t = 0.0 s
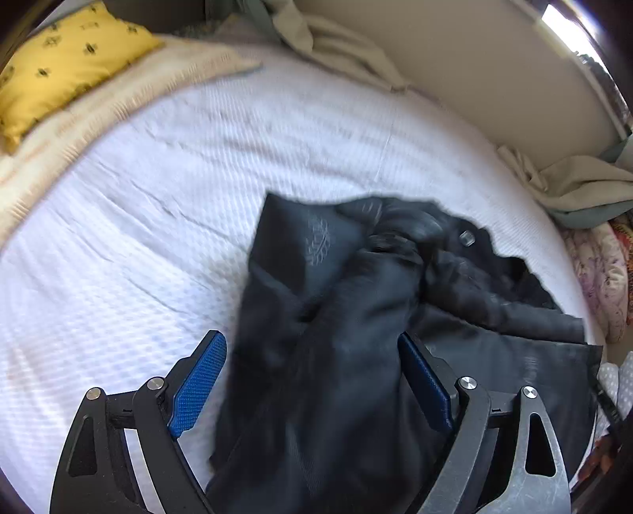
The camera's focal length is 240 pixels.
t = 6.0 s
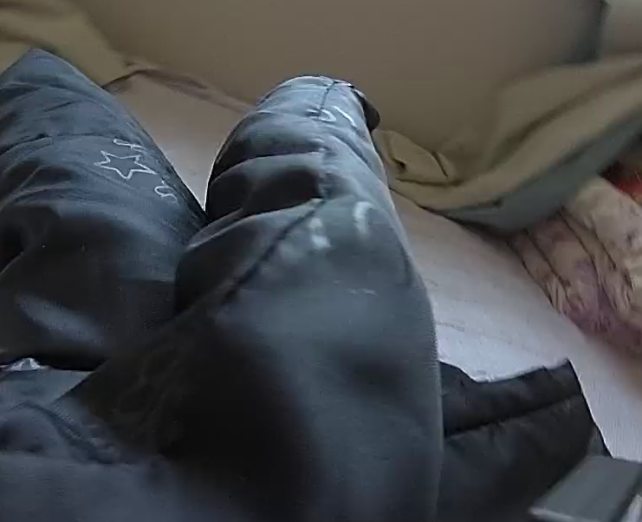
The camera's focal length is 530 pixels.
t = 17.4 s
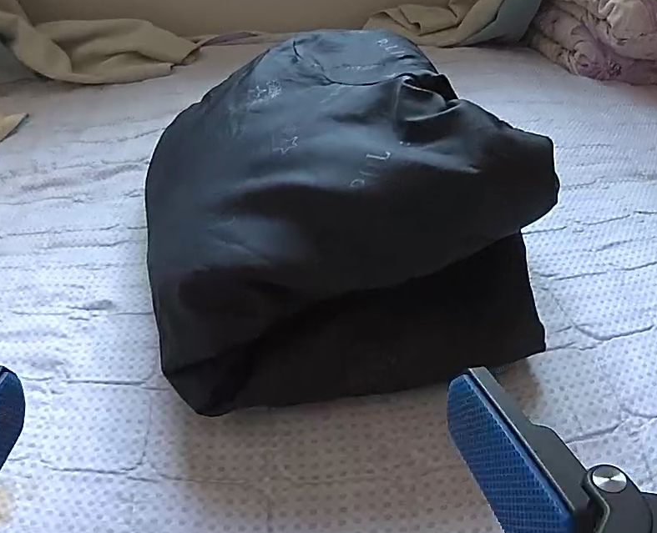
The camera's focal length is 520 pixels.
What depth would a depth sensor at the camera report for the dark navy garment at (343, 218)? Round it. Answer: 25 cm
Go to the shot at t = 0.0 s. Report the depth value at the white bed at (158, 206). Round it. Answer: 17 cm
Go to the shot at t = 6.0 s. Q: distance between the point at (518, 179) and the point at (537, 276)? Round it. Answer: 16 cm
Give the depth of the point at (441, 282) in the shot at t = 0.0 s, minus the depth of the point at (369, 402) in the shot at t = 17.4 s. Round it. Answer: -17 cm
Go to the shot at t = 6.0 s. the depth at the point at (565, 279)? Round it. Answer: 78 cm
